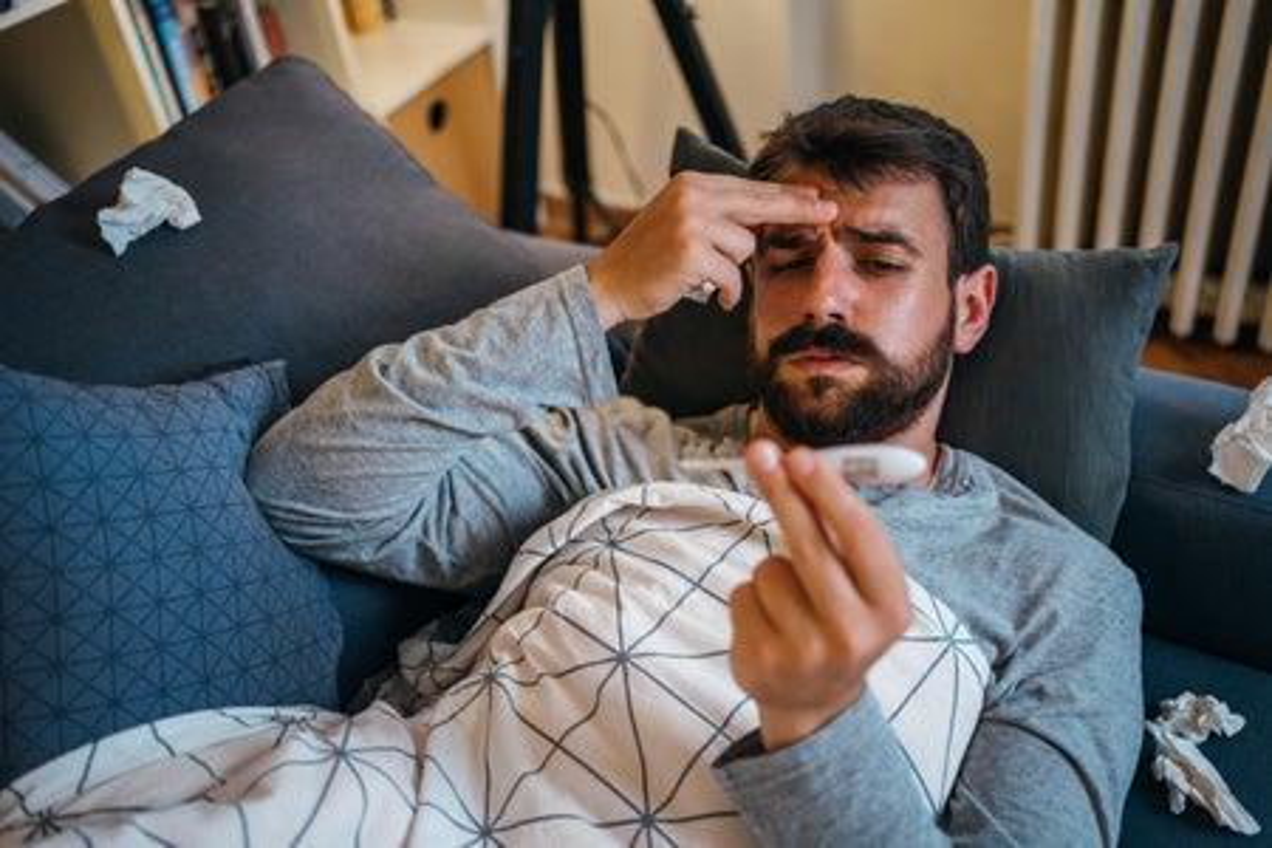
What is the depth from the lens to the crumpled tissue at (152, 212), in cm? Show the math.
Opposite edges: (98, 232), (191, 195)
Real size parallel to the image plane ≈ 11.2 cm
Apparent size = √((191 - 98)² + (232 - 195)²) = 100 px
Focal length ≈ 980 px
Distance = focal length · real size / apparent size = 980 · 11.2 / 100 = 109.8 cm
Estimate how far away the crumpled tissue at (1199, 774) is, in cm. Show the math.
Opposite edges: (1210, 695), (1229, 831)
Real size parallel to the image plane ≈ 13.8 cm
Apparent size = √((1229 - 1210)² + (831 - 695)²) = 137 px
Distance = focal length · real size / apparent size = 980 · 13.8 / 137 = 98.7 cm
